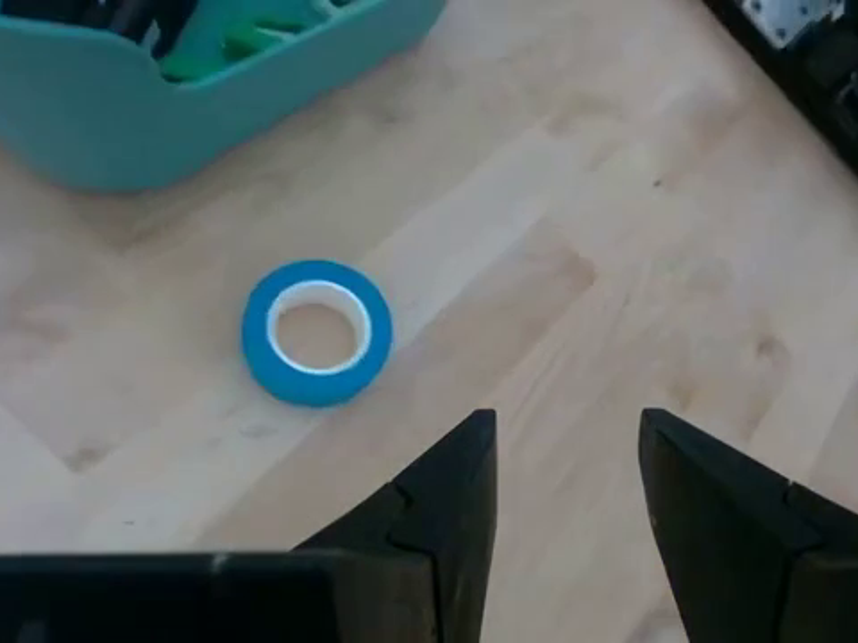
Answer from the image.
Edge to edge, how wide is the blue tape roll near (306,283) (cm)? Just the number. 6.1
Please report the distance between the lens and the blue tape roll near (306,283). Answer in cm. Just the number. 25.1
